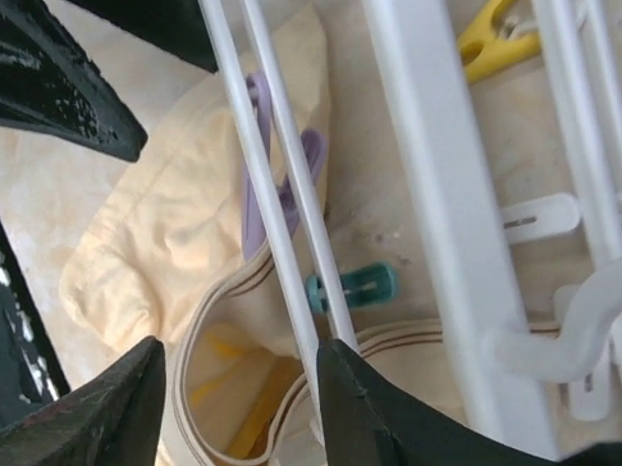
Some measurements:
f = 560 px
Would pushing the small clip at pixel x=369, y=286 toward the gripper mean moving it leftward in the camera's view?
yes
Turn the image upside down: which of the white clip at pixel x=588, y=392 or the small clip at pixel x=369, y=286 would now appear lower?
the small clip
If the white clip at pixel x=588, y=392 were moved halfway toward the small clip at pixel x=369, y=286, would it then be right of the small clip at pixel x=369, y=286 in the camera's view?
yes
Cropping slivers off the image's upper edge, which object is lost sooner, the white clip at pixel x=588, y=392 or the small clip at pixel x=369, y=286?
the small clip
